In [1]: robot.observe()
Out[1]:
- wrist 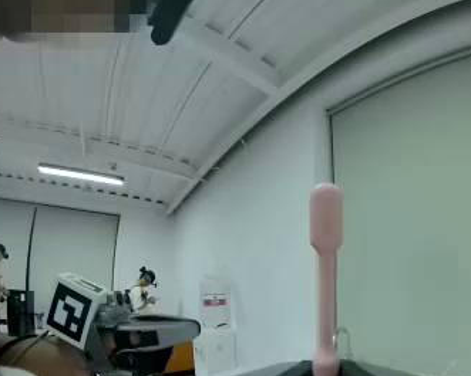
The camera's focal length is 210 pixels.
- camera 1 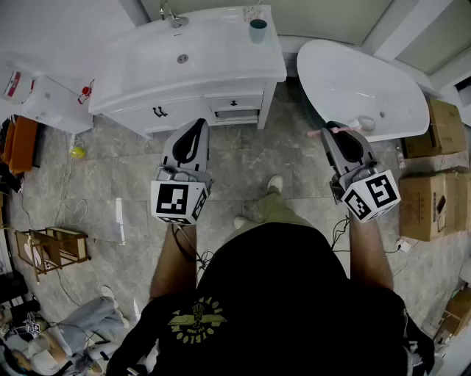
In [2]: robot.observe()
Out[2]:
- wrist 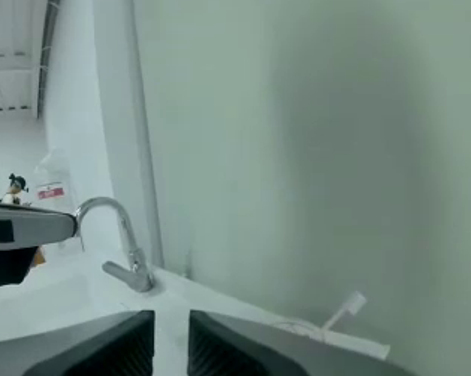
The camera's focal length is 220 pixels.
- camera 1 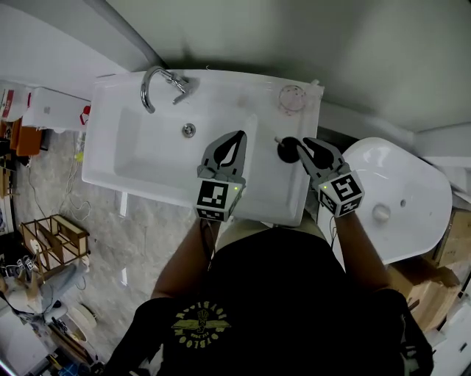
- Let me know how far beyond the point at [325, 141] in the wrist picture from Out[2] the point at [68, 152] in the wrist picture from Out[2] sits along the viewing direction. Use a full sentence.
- The point at [68, 152] in the wrist picture from Out[2] is more remote from the camera than the point at [325, 141] in the wrist picture from Out[2] by 0.86 m.
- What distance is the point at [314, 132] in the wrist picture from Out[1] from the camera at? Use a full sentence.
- The range from the camera to the point at [314, 132] in the wrist picture from Out[1] is 1.45 m.
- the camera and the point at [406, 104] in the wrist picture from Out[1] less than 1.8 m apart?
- yes
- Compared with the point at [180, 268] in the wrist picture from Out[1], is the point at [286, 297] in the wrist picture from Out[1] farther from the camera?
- no
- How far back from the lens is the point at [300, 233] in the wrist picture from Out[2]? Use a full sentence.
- Seen from the camera, the point at [300, 233] in the wrist picture from Out[2] lies at a depth of 0.45 m.
